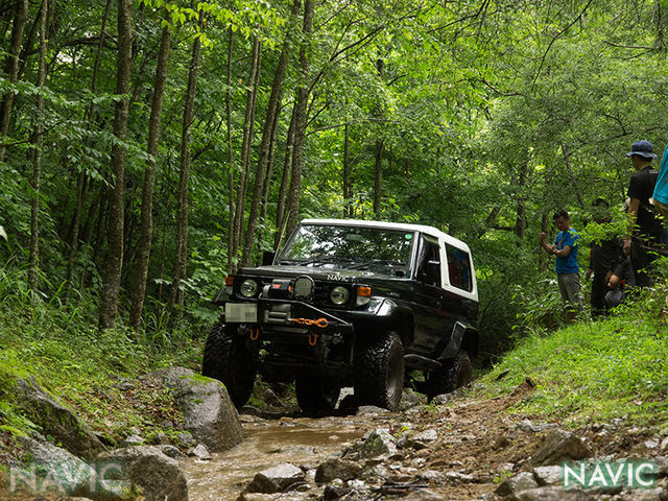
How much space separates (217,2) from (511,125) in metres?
7.54

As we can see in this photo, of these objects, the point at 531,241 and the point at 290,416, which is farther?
the point at 531,241

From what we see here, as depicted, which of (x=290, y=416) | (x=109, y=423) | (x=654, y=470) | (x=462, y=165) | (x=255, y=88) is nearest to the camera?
(x=654, y=470)

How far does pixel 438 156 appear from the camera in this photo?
19.2 m

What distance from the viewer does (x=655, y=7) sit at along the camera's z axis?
6152 millimetres

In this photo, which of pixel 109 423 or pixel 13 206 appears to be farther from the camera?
pixel 13 206

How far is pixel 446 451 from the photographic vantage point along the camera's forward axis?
14.4 feet

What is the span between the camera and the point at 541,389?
590 cm

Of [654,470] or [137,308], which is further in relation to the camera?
[137,308]

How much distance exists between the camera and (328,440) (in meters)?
5.89

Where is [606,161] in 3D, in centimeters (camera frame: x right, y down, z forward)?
(439, -144, 1145)

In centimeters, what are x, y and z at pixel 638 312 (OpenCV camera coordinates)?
(332, 68, 776)

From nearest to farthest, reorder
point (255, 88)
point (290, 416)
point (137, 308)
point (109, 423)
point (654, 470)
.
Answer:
point (654, 470), point (109, 423), point (290, 416), point (137, 308), point (255, 88)

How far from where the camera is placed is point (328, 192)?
21.4 metres

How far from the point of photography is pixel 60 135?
805 centimetres

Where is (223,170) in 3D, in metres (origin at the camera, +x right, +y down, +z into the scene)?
(-2.26, -1.64, 14.63)

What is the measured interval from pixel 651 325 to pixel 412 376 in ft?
16.8

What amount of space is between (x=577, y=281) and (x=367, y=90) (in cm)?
672

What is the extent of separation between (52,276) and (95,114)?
280 centimetres

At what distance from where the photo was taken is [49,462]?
3904 millimetres

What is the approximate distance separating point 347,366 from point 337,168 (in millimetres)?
14794

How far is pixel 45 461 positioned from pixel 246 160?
7968 mm

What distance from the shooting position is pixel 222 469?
4969 mm
